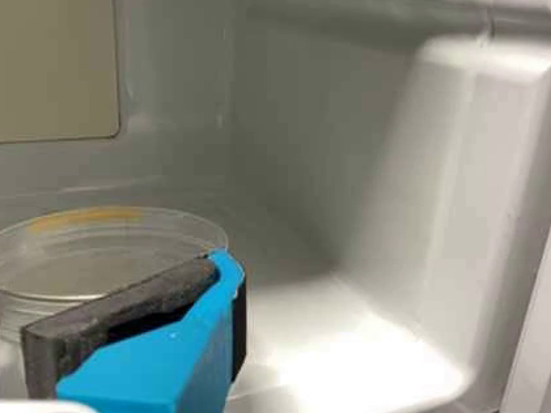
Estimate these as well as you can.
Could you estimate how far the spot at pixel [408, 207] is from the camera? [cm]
About 27.9 centimeters
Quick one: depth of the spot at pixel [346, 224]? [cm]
About 33.7 centimeters
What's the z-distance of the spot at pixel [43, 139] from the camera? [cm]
About 42.3 centimeters
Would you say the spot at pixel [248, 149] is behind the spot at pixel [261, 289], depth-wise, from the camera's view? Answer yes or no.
Yes
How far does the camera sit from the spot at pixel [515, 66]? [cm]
About 21.6 centimeters
